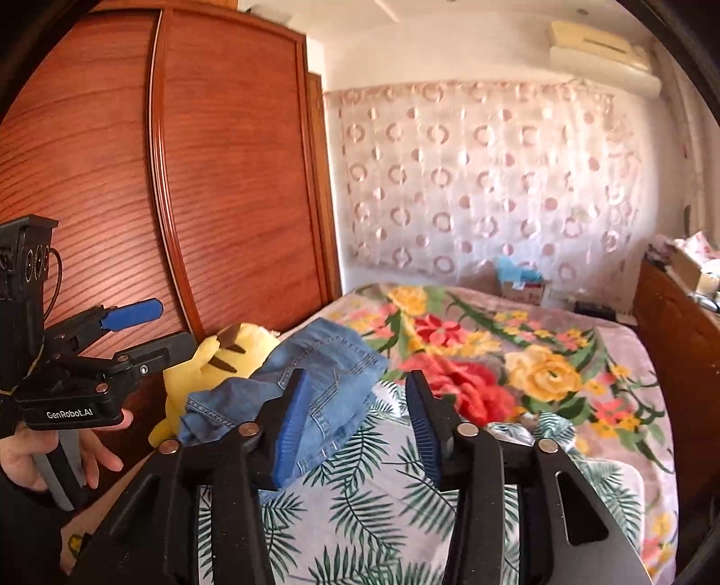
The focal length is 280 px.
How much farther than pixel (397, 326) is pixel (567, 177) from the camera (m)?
0.23
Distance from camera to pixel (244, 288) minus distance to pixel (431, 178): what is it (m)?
-0.86
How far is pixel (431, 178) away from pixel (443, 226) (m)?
0.34
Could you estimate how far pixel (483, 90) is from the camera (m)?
1.24
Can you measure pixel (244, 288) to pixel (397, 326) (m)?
0.55
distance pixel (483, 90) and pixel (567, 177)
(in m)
0.76
